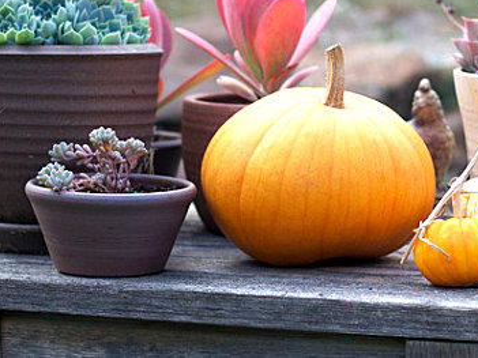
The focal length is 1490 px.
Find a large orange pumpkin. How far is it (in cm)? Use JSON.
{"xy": [319, 174], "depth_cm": 125.5}
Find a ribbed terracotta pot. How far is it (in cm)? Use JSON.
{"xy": [34, 112], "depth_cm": 130.0}
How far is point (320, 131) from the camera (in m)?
1.267
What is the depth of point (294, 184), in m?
1.256
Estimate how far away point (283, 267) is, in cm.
130.5
